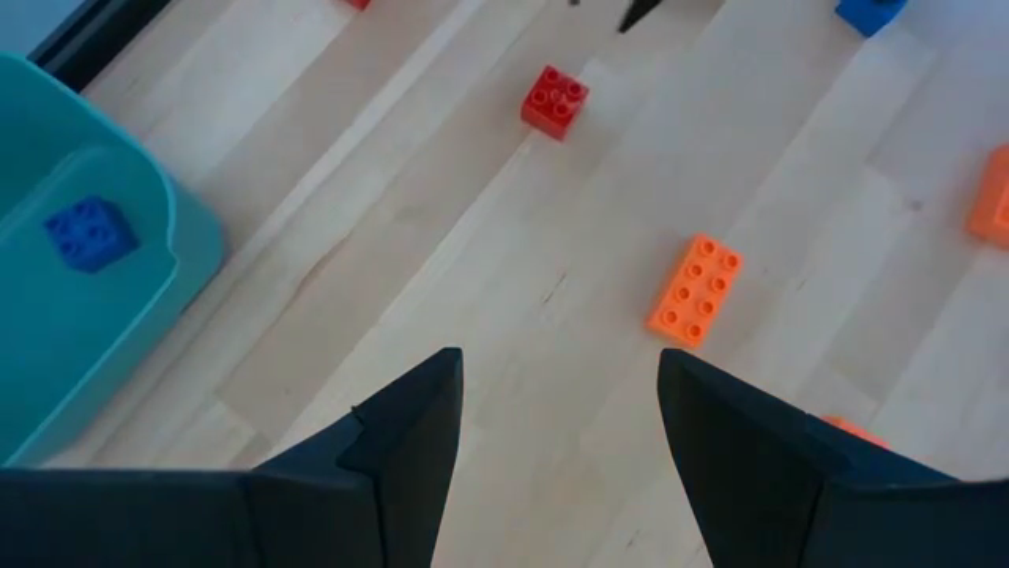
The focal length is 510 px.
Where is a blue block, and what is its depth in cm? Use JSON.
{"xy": [87, 232], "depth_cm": 28.4}
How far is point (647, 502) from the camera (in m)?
0.31
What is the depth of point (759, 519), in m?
0.07
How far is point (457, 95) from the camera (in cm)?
33.4
